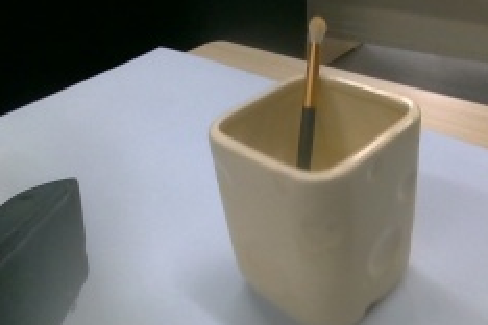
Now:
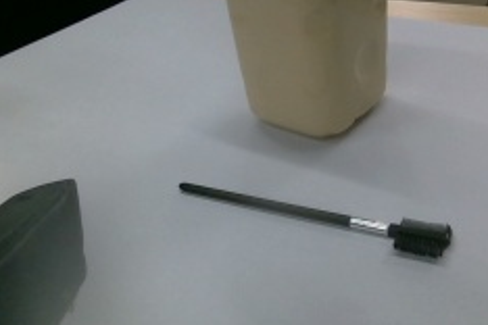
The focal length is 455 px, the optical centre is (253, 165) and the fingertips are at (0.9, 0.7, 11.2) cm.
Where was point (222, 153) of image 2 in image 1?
out of view
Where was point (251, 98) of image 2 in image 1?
[240, 263]
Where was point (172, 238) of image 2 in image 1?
out of view
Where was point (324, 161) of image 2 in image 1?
out of view
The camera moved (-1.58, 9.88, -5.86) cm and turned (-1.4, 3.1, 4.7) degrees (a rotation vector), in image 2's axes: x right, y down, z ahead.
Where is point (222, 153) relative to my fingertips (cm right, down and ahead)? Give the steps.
Same point in image 1: out of view, so can't triangulate
Depth by eye ≈ 31.9 cm
Right of the camera = (x − centre x) × depth ÷ focal length = (222 − 253) × 31.9 ÷ 455 = -2.2 cm
Down from the camera = (y − centre y) × depth ÷ focal length = (153 − 165) × 31.9 ÷ 455 = -0.8 cm
Offset = (right, down, depth) − fingertips = (-2.2, -0.8, 31.9) − (0.9, 0.7, 11.2) = (-3.1, -1.5, 20.7) cm
If I closed now, would that point be between the fingertips? no
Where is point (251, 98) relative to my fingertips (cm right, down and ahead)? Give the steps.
Same point in image 1: (240, 263)
Lens distortion: small
With the camera's turn undone = (240, 263) rotated by (1.4, -3.1, -4.7) degrees = (223, 253)
Parallax in y = 253 − 98 = 155 px
Pixels from centre = 253 − 165 = 88 px
Depth = (focal length × move down − pixels from centre × move ahead) ÷ parallax = (455 × 9.88 − 88 × (-5.86)) ÷ 155 = (4495.4 − (-515.68)) ÷ 155 = 5011.08 ÷ 155 = 32.3 cm
Right of the camera = (x − centre x) × depth ÷ focal length = (251 − 253) × 32.3 ÷ 455 = -0.1 cm
Down from the camera = (y − centre y) × depth ÷ focal length = (98 − 165) × 32.3 ÷ 455 = -4.8 cm
Offset = (right, down, depth) − fingertips = (-0.1, -4.8, 32.3) − (0.9, 0.7, 11.2) = (-1.0, -5.5, 21.1) cm
If I closed now, would that point be between the fingertips? no
